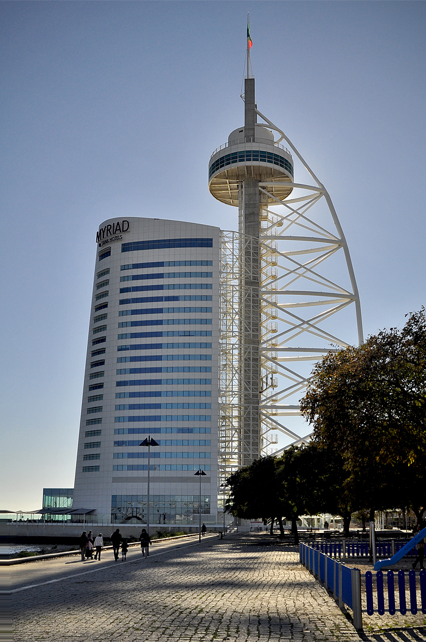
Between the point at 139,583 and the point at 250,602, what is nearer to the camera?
the point at 250,602

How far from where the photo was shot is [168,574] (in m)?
28.7

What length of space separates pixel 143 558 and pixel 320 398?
20249 mm

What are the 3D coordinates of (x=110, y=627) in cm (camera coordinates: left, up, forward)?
(231, -689, 1440)

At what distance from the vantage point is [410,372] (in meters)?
22.5

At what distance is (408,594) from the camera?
2108cm

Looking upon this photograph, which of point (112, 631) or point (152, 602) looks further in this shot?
point (152, 602)

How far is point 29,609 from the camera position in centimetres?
1761

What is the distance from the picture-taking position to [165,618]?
1594 cm

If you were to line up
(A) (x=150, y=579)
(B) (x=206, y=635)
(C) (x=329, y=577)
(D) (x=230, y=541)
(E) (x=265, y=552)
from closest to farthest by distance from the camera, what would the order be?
1. (B) (x=206, y=635)
2. (C) (x=329, y=577)
3. (A) (x=150, y=579)
4. (E) (x=265, y=552)
5. (D) (x=230, y=541)

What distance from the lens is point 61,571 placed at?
30047mm

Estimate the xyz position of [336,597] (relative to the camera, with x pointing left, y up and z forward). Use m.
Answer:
(-3.76, -8.38, 19.39)

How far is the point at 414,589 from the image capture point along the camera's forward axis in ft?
49.5

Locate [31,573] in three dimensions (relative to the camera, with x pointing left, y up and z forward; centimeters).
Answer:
(838, -1164, 2948)

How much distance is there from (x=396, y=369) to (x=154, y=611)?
11.5m

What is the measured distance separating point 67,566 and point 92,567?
1824mm

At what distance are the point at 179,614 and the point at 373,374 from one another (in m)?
11.0

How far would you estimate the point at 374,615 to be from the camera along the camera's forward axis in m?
17.1

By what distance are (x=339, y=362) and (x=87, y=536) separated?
21782 mm

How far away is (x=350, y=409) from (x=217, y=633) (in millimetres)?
11722

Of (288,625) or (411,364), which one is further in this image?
(411,364)

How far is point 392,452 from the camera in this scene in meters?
23.9

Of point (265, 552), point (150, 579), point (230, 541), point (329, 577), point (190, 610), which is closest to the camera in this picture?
point (190, 610)
